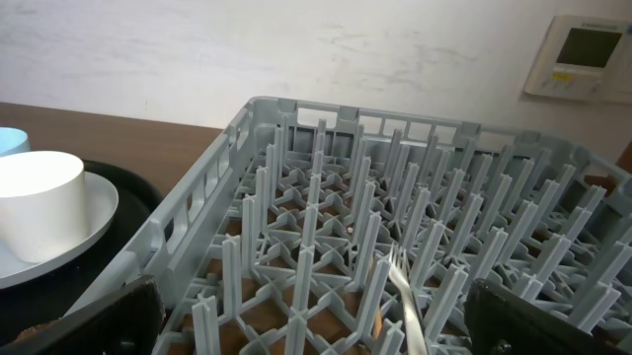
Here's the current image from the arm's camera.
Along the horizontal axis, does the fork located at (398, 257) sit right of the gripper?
yes
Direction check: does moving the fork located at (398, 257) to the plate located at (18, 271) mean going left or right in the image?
left
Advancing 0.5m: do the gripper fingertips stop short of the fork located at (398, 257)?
no
